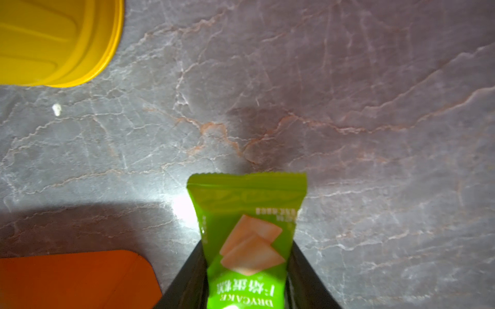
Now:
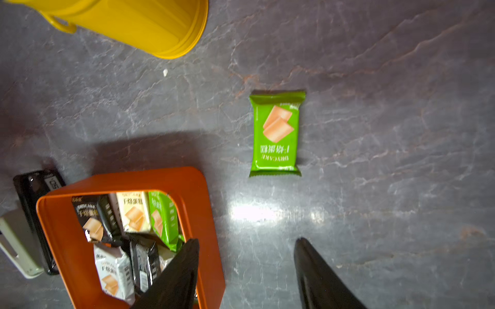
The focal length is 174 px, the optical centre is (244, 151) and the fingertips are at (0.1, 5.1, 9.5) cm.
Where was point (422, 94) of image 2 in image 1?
[465, 163]
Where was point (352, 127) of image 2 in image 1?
[365, 202]
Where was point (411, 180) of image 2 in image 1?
[431, 264]
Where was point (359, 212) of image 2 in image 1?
[364, 298]
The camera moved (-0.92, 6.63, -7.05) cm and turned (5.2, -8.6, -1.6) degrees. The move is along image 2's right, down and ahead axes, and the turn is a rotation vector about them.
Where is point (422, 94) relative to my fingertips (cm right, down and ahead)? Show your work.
Match in image 1: (465, 163)
Lens distortion: small
Corrected for the turn = (465, 163) rotated by (-5.2, 8.6, 1.6) degrees = (554, 192)
Shift in x = 554 − 422 = 132 px
Pixels from centre = 554 − 244 = 310 px
Depth = (focal length × move right − pixels from centre × move ahead) ÷ shift = (174 × (-0.92) − 310 × (-7.05)) ÷ 132 = (-160.08 − (-2185.5)) ÷ 132 = 2025.42 ÷ 132 = 15.3 cm
Right of the camera ≈ 15.8 cm
Down from the camera ≈ -4.7 cm
Offset = (right, down, depth) − fingertips = (15.8, -4.7, 15.3) − (0.1, 5.1, 9.5) = (15.7, -9.8, 5.8) cm
If I closed now, would that point be between the fingertips? no
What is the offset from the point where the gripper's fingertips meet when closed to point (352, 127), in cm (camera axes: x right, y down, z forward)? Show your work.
Match in image 1: (365, 202)
Lens distortion: small
Corrected for the turn = (365, 202) rotated by (-5.2, 8.6, 1.6) degrees = (412, 232)
Shift in y = 232 − 127 = 105 px
Pixels from centre = 232 − 151 = 81 px
Depth = (focal length × move down − pixels from centre × move ahead) ÷ shift = (174 × 6.63 − 81 × (-7.05)) ÷ 105 = (1153.62 − (-571.05)) ÷ 105 = 1724.67 ÷ 105 = 16.4 cm
Right of the camera ≈ 10.2 cm
Down from the camera ≈ -2.1 cm
Offset = (right, down, depth) − fingertips = (10.2, -2.1, 16.4) − (0.1, 5.1, 9.5) = (10.1, -7.2, 6.9) cm
If I closed now, would that point be between the fingertips? no
